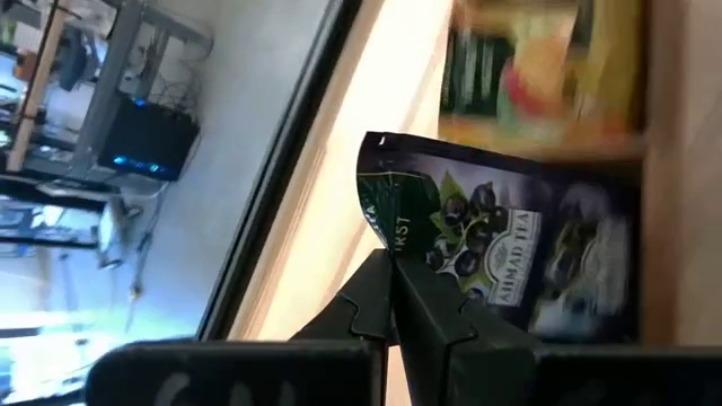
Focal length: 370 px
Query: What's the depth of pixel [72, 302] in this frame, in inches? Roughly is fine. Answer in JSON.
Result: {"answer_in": 141}
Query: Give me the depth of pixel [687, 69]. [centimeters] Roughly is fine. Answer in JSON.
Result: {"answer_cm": 15}
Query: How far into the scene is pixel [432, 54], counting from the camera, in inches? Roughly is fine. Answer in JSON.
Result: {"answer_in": 9}
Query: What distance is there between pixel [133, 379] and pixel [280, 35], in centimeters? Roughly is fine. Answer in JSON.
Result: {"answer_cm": 232}
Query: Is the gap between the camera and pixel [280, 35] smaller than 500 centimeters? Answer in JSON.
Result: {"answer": true}
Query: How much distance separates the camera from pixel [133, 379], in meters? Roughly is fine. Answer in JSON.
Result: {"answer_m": 0.03}
